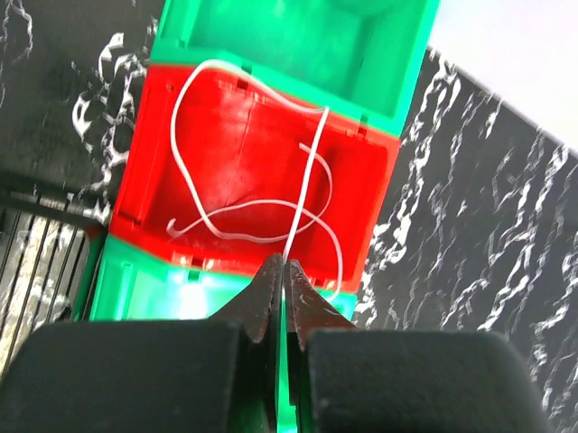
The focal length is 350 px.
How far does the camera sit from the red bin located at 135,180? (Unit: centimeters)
24
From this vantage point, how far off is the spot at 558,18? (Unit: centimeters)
38
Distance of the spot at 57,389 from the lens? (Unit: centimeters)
4
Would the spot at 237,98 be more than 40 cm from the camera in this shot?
no
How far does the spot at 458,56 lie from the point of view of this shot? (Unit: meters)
0.36
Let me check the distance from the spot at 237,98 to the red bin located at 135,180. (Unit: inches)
3
